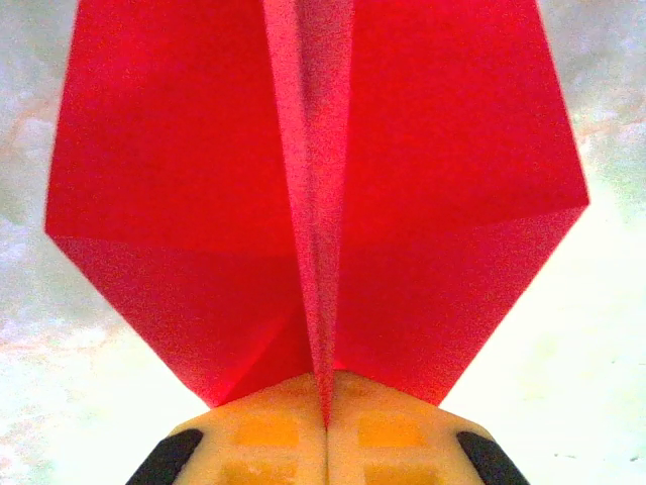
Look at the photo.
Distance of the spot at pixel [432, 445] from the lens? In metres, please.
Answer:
I'd say 0.061 m.
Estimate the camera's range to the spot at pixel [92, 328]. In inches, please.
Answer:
About 4.5 in from the camera.
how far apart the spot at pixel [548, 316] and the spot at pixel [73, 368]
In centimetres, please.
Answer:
I get 15.6 cm.
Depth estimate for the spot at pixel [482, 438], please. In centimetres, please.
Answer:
Around 6.3 cm.
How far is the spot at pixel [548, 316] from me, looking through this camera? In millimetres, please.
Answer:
Roughly 139 mm.
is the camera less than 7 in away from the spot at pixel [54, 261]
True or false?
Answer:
true
